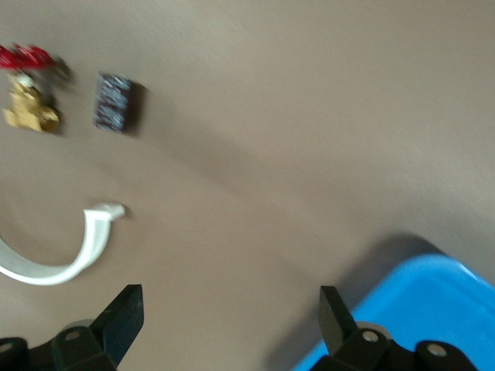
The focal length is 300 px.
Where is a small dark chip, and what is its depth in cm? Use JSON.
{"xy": [114, 101], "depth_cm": 25.2}
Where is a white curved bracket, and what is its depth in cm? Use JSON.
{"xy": [94, 239], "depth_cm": 29.7}
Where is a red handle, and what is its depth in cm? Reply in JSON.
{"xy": [28, 58], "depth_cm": 24.9}
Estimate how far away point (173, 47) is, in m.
0.26
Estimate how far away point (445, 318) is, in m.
0.28
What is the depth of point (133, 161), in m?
0.29
